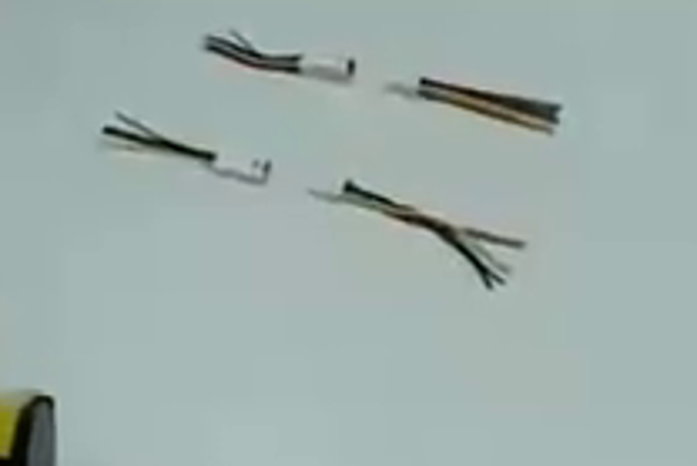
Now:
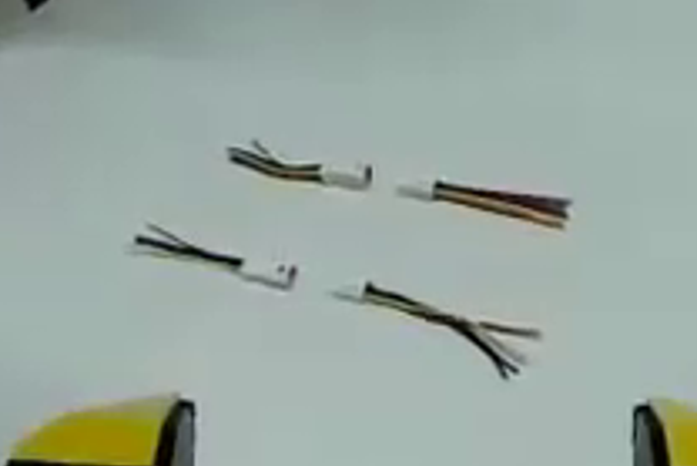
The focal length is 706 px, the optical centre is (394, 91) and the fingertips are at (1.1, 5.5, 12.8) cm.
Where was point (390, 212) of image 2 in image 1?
[373, 108]
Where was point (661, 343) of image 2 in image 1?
[651, 260]
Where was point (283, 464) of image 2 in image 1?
[251, 371]
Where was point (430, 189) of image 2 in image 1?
[416, 86]
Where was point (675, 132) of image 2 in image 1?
[668, 44]
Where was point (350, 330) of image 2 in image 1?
[325, 229]
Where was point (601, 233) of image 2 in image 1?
[589, 140]
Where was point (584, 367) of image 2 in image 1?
[572, 280]
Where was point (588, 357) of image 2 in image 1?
[574, 270]
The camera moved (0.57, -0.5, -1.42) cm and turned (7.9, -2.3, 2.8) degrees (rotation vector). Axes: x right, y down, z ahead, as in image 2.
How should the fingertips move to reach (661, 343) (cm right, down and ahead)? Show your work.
Match in image 1: (651, 260)
Lens distortion: too large to triangulate
Depth by eye ~ 25.2 cm
Right of the camera ~ 10.5 cm
Down from the camera ~ 10.0 cm
Offset = (right, down, depth) - fingertips = (10.5, 10.0, 25.2) - (1.1, 5.5, 12.8) = (9.4, 4.5, 12.4) cm
If I closed now, would that point be between the fingertips? no
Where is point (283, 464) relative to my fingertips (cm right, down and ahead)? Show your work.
Match in image 1: (251, 371)
Lens distortion: too large to triangulate
Depth by eye ~ 23.8 cm
Right of the camera ~ -4.2 cm
Down from the camera ~ 14.1 cm
Offset = (right, down, depth) - fingertips = (-4.2, 14.1, 23.8) - (1.1, 5.5, 12.8) = (-5.3, 8.6, 11.0) cm
If I closed now, would that point be between the fingertips? no
